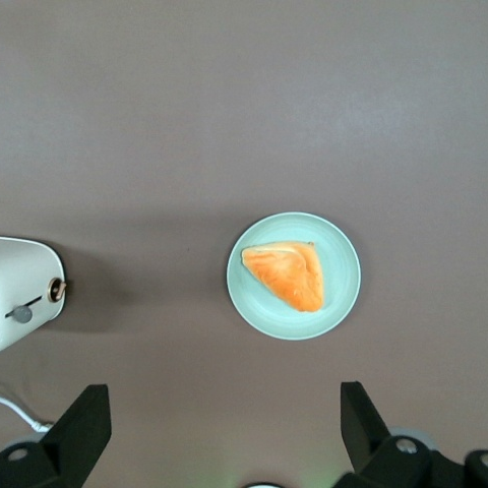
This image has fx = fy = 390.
Since the small round ringed knob won't move, the pale green plate at x=337, y=250 must go to the left in the image to meet it.
Moving the triangular orange pastry over to the toaster button requires a horizontal shift in the frame to the left.
